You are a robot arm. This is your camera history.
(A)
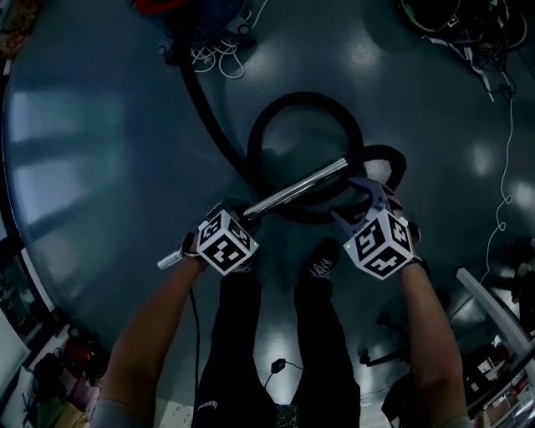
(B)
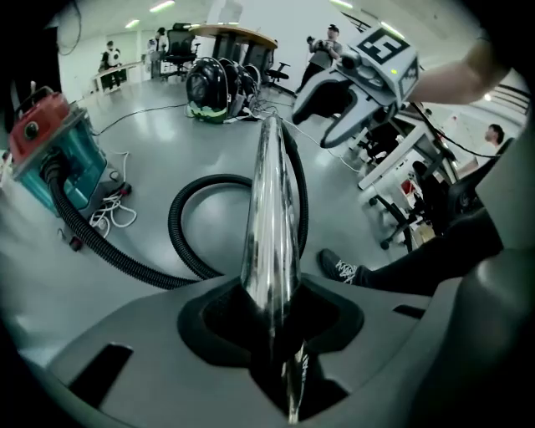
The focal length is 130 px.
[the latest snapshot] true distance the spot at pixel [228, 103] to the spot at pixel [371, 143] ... 229.0 cm
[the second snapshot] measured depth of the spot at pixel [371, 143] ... 163.4 cm
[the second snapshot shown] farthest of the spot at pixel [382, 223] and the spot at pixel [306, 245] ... the spot at pixel [382, 223]
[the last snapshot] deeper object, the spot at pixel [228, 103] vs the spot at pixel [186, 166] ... the spot at pixel [228, 103]
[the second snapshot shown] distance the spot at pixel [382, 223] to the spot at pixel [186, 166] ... 138.9 cm
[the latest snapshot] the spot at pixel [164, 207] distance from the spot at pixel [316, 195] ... 71.6 cm
